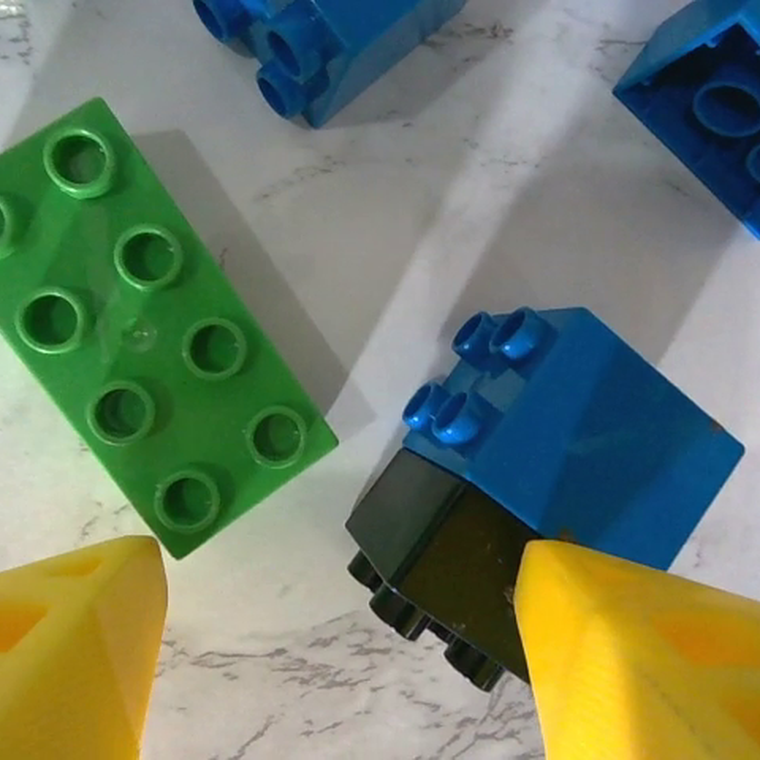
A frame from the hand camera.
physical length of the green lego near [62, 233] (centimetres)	6.1
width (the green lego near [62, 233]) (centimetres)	3.0
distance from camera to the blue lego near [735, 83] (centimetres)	10.7
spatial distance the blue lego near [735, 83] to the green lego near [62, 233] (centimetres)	11.4
